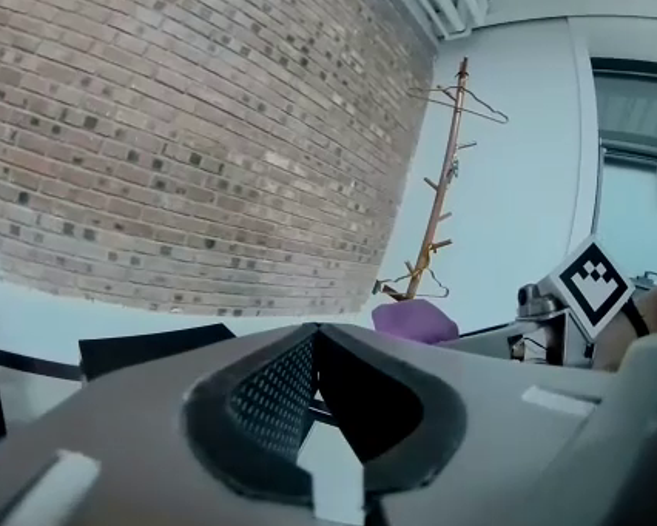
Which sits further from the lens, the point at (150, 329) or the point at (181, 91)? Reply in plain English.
I'd go with the point at (150, 329).
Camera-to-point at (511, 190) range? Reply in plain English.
It's 1062 millimeters away.
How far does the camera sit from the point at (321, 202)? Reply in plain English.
1109 millimeters or so.
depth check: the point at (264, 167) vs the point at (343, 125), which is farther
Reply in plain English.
the point at (343, 125)
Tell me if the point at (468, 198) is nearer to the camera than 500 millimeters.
Nope
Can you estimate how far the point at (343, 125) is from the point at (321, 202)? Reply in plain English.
Looks like 406 millimeters.
